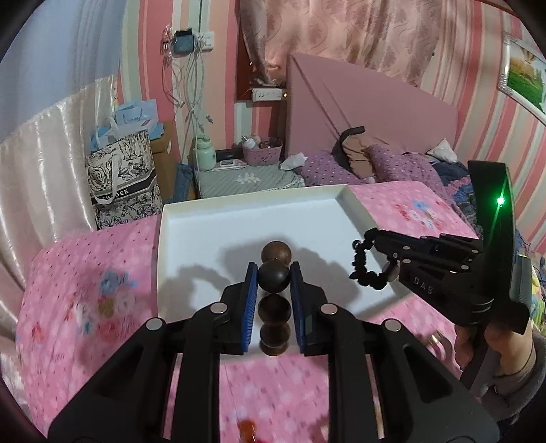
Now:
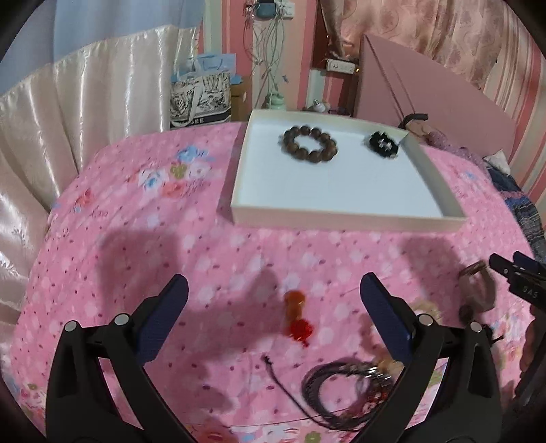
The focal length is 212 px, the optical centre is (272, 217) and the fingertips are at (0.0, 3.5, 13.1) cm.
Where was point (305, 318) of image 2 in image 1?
[259, 437]
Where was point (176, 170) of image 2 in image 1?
[105, 306]
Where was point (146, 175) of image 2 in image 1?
[81, 311]
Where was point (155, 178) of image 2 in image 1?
[88, 322]
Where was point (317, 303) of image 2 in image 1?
[267, 425]
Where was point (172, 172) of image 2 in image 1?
[102, 311]
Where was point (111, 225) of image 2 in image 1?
[73, 372]
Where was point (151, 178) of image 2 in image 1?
[85, 321]
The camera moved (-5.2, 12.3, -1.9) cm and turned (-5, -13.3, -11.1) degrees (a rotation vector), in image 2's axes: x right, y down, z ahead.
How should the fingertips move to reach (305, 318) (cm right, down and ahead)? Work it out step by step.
Same point in image 1: (259, 437)
Lens distortion: too large to triangulate
Estimated depth ≈ 16.7 cm
Right of the camera ≈ 2.8 cm
Down from the camera ≈ 8.8 cm
From the fingertips = (right, down, depth) - fingertips = (2.8, 8.8, 16.7) - (0.0, 3.5, 13.1) = (2.8, 5.3, 3.6) cm
Between the fingers? no
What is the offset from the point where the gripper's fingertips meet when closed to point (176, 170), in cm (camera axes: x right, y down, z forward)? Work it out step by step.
Same point in image 1: (105, 306)
Lens distortion: too large to triangulate
Estimated depth ≈ 26.4 cm
Right of the camera ≈ -13.2 cm
Down from the camera ≈ -6.5 cm
From the fingertips = (right, down, depth) - fingertips = (-13.2, -6.5, 26.4) - (0.0, 3.5, 13.1) = (-13.2, -10.0, 13.3) cm
Between the fingers? no
